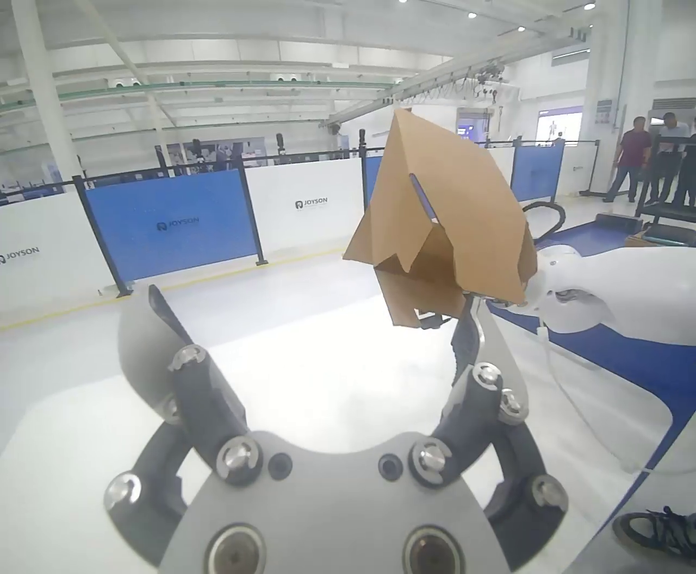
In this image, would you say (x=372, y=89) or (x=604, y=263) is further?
(x=372, y=89)

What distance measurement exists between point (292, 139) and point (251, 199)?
3385 millimetres

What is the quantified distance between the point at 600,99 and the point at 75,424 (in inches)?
268.39

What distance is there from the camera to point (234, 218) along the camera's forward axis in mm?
2998

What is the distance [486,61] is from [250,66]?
181.84 inches

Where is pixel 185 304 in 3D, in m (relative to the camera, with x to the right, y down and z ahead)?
(-1.499, 0.172, 2.508)

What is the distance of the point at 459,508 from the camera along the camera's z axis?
5.0cm

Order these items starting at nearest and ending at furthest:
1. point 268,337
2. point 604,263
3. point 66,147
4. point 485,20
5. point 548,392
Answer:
point 604,263
point 548,392
point 268,337
point 66,147
point 485,20

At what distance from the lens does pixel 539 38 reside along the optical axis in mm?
4097

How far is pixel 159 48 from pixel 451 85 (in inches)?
226.65

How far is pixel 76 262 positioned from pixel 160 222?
0.96 m

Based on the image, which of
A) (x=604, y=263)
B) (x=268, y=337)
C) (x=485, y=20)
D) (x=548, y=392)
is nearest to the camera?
(x=604, y=263)

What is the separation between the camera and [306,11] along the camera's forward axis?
13.579ft

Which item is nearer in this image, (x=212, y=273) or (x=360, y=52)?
(x=212, y=273)

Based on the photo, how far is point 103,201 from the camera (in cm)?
246.7

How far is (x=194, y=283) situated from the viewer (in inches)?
118.15

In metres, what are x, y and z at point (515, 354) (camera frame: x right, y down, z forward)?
(0.348, 0.133, 0.499)

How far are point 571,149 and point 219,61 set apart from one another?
6281 mm

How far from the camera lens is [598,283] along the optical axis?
0.27 meters

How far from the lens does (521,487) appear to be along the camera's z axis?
2.48 inches

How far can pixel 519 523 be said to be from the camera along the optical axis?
0.06 metres

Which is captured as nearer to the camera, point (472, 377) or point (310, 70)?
point (472, 377)

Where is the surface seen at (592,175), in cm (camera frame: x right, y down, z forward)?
(456.9, -199.5, 433.2)
